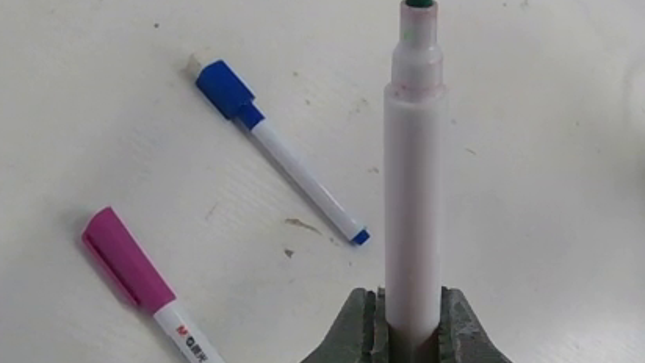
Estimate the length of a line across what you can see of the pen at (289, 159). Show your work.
Actual size: about 11.5 cm
Edges: (194, 57), (366, 241)
Size in the image = sqrt((366 - 194)^2 + (241 - 57)^2) = 252 px
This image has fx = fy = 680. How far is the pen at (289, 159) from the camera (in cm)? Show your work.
Distance from the camera = focal length * actual size / size in the image = 680 * 11.5 / 252 = 31.0 cm
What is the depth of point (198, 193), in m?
0.279
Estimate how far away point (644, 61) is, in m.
0.572
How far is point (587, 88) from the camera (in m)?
0.498
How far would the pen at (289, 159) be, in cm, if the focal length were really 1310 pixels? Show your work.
Distance from the camera = focal length * actual size / size in the image = 1310 * 11.5 / 252 = 59.8 cm
